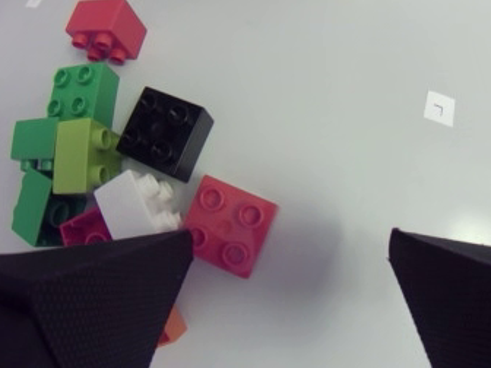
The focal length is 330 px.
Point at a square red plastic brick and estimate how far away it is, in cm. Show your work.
Position in the image: (228, 219)
Edge pixels: (188, 211), (262, 242)
Apparent span = sqrt((262 - 188)^2 + (242 - 211)^2) = 80 px
Actual span: about 3.1 cm
Distance = focal length * actual span / apparent span = 330 * 3.1 / 80 = 12.8 cm
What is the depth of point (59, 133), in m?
0.118
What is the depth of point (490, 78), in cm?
15.7
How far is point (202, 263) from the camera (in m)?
0.138
